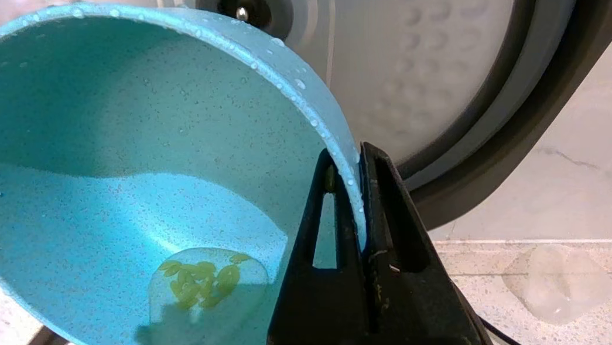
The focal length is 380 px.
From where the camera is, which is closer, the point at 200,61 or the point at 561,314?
the point at 200,61

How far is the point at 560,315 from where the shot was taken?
391 mm

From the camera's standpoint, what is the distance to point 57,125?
0.148m

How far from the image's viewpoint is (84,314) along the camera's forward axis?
15.9 cm

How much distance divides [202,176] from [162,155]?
0.020 meters

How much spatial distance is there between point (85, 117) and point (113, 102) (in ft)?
0.040

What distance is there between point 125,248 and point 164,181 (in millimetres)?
35

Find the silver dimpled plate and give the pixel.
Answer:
[438,47]

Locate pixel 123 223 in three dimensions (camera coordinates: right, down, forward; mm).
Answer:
(-85, 24, 179)

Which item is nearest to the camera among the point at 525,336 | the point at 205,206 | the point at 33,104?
the point at 33,104

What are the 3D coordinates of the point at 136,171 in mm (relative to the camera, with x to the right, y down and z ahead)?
(-79, -1, 178)

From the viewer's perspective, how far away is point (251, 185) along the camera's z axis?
0.587ft

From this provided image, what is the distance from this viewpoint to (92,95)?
149 millimetres

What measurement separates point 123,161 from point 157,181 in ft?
0.056

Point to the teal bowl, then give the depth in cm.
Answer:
(117,164), 17.4 cm

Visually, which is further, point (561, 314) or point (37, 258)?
point (561, 314)

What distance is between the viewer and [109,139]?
167mm

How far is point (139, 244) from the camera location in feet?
0.593

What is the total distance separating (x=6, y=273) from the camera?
0.146 m
